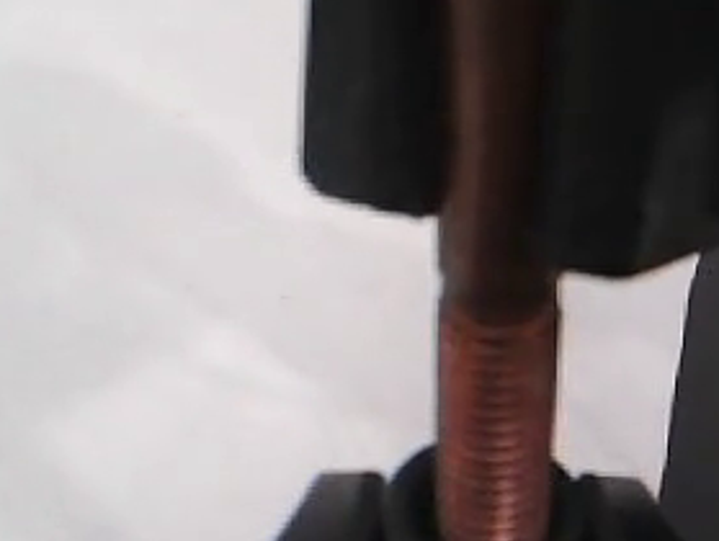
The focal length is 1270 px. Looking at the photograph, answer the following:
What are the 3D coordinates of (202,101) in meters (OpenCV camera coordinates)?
(-0.054, -0.059, 0.445)

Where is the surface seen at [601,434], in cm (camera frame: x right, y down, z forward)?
(8.2, 5.5, 42.7)

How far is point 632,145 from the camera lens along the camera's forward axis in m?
0.080

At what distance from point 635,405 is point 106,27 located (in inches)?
9.03

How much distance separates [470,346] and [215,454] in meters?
0.250

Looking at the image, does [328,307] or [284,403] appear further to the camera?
[328,307]

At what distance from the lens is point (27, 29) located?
1.392 ft

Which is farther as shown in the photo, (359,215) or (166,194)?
(359,215)

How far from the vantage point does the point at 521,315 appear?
87mm

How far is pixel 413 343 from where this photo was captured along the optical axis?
40.8 centimetres

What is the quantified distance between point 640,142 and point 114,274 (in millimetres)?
294

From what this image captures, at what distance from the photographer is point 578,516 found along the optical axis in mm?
105

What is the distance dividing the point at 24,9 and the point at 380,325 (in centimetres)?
15.9

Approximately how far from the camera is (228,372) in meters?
0.355

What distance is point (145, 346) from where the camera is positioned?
347 millimetres

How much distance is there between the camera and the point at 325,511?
10.7cm

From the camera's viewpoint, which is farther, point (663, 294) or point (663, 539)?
point (663, 294)

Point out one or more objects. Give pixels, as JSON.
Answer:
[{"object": "bolt", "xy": [498, 176]}]
